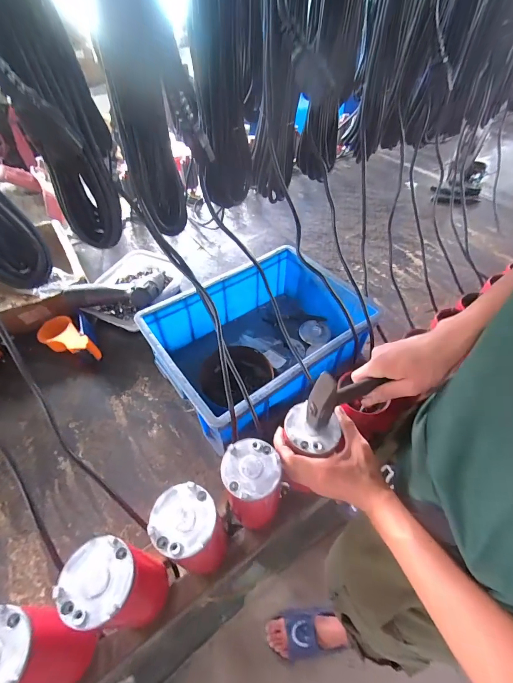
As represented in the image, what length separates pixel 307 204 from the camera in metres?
1.23

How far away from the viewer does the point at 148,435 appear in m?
0.61

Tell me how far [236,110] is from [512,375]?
0.42 meters

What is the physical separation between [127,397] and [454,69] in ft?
3.08

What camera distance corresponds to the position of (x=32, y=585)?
462 mm

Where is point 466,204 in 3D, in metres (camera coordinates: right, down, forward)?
(0.829, -0.544, 1.237)

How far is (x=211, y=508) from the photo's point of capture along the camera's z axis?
1.216 ft

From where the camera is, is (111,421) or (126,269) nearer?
(111,421)

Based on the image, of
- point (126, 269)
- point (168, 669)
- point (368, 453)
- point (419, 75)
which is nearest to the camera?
point (368, 453)

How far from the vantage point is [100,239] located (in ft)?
1.35

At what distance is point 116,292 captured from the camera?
0.74 m

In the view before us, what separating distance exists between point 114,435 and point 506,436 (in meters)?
0.61

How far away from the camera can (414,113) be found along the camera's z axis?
0.65 m

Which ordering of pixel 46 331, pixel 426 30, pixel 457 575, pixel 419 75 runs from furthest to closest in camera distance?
pixel 46 331
pixel 419 75
pixel 426 30
pixel 457 575

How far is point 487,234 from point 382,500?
3.547 feet

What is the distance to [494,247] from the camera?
101.3 cm

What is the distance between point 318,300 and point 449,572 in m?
0.57

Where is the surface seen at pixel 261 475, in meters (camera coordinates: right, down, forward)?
(0.006, 0.167, 0.390)

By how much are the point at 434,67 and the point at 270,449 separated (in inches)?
29.75

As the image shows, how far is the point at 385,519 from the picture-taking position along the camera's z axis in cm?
36.8

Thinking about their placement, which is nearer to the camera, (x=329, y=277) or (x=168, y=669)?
(x=329, y=277)

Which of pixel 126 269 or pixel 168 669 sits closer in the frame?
pixel 126 269

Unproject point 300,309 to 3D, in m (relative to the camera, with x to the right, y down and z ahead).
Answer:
(0.111, -0.081, 0.798)
